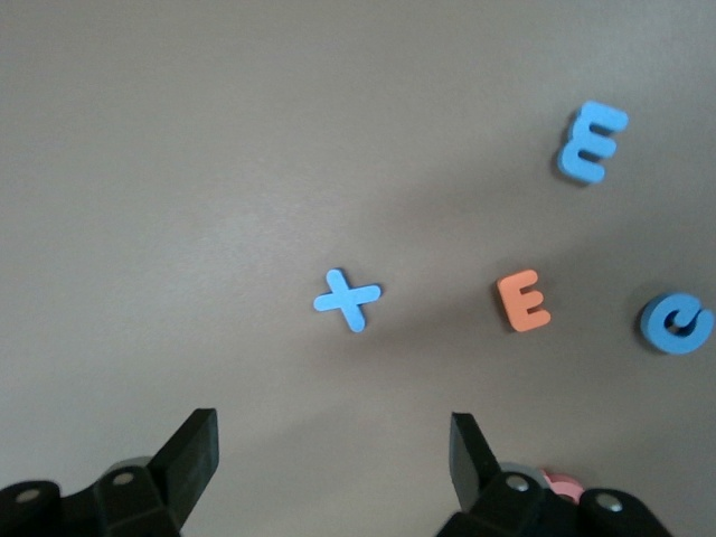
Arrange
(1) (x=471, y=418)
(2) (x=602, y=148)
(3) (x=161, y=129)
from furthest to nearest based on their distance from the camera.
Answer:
(3) (x=161, y=129), (2) (x=602, y=148), (1) (x=471, y=418)

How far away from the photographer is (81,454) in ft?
0.920

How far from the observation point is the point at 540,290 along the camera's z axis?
0.790 ft

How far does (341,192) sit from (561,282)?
5.18 inches

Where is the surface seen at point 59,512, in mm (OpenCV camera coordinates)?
(-70, 56, 100)

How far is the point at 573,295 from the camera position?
240mm

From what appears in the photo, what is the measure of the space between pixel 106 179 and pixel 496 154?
8.85 inches

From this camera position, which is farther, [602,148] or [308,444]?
[308,444]

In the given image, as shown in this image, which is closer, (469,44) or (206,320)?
(469,44)

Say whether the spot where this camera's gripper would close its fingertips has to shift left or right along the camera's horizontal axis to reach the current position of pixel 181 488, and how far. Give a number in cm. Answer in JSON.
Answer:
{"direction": "left", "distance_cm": 4.1}

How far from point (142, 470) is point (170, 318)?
0.164m

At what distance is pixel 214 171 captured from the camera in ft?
0.816

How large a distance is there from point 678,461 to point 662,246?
124 millimetres

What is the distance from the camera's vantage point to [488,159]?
9.23 inches

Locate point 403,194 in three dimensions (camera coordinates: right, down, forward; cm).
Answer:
(2.3, -4.4, 24.1)

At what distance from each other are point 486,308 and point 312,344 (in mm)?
102

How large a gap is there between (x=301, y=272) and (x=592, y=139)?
171mm

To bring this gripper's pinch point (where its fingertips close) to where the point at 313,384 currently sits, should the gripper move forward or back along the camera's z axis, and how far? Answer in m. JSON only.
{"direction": "forward", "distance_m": 0.096}

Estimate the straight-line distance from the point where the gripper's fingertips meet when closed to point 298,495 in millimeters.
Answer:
134

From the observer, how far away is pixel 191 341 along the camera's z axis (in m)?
0.263

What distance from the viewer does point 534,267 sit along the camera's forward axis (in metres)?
0.239

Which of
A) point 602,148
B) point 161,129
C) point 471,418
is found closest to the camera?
point 471,418

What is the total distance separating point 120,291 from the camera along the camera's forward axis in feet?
0.864

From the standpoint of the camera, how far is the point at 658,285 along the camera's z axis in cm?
23.5

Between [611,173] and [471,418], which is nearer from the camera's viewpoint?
[471,418]

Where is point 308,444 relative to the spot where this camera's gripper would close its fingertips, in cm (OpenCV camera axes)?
(-2.2, 4.3, 10.1)

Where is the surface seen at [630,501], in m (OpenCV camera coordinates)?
(0.061, 0.052, 0.098)
